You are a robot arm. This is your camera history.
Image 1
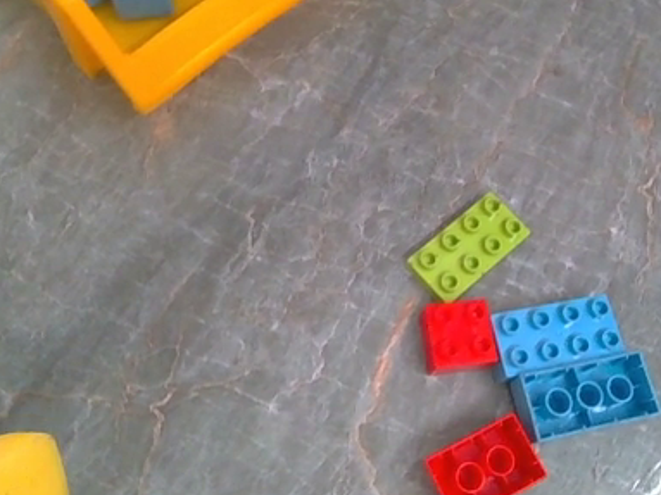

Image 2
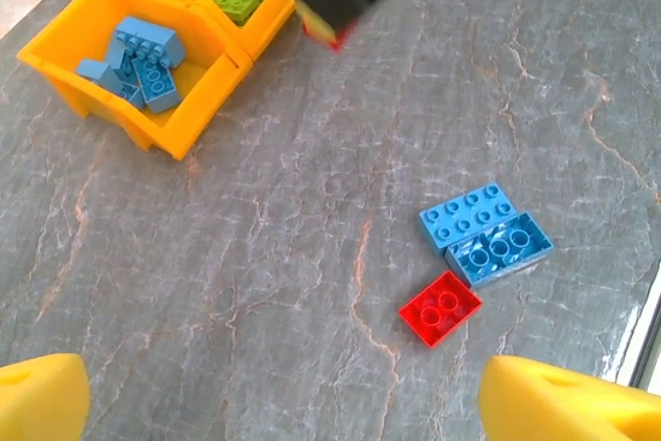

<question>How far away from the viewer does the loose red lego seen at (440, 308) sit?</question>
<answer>about 322 mm</answer>
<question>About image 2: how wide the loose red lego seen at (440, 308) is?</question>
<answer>about 32 mm</answer>
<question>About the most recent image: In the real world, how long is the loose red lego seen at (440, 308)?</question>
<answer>about 47 mm</answer>
